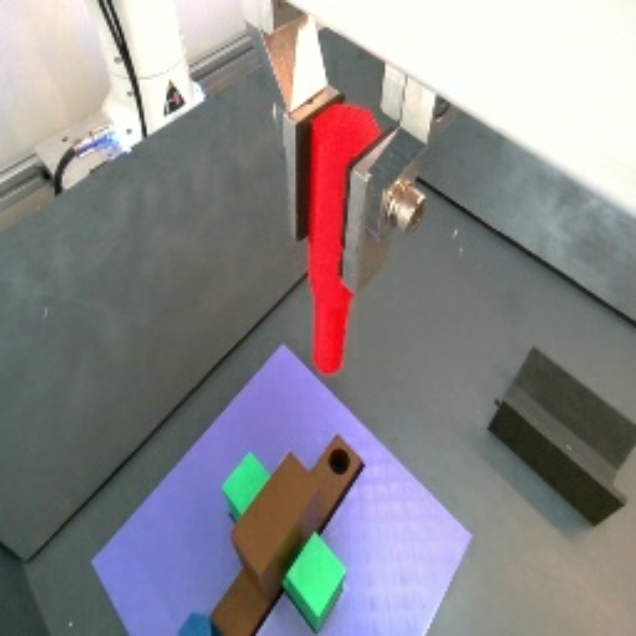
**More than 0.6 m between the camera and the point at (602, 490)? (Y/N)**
N

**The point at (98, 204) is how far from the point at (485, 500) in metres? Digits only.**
0.462

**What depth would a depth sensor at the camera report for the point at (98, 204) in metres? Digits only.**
0.400

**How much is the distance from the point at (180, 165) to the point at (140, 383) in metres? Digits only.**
0.191

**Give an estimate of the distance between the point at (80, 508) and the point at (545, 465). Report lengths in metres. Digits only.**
0.480

